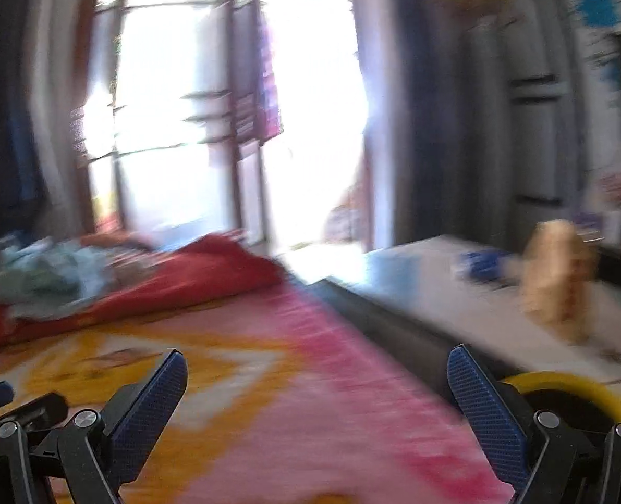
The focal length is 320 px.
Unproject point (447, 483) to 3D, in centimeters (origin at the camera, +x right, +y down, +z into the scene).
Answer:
(10.9, 18.2, 18.8)

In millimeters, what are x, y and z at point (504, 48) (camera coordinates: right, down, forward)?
(1389, -1495, 1654)

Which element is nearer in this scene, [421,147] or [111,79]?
[111,79]

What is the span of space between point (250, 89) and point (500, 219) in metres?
1.796

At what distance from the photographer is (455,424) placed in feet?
0.828

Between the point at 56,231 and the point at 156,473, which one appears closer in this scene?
the point at 156,473

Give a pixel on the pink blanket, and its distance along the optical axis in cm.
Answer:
(314, 403), 30.5 cm

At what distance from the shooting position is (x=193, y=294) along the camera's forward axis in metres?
0.552

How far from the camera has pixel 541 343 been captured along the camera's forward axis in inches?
21.80

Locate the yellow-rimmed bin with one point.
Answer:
(590, 393)

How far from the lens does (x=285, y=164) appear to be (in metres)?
2.507

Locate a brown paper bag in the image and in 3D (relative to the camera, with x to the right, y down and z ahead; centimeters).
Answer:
(556, 284), at (54.5, 6.4, 55.8)

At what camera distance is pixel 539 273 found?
24.83 inches

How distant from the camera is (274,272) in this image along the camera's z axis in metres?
0.618

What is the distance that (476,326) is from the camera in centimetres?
66.9

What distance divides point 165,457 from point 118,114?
165.5cm

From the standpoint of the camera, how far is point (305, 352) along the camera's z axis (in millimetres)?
400

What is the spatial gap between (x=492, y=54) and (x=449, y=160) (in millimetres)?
868

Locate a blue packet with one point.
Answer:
(481, 263)

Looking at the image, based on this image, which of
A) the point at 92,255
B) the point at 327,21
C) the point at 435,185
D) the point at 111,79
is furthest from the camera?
the point at 327,21

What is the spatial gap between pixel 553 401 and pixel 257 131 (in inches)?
68.38

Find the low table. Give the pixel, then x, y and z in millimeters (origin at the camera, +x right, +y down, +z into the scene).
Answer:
(444, 310), at (345, 147, 768)
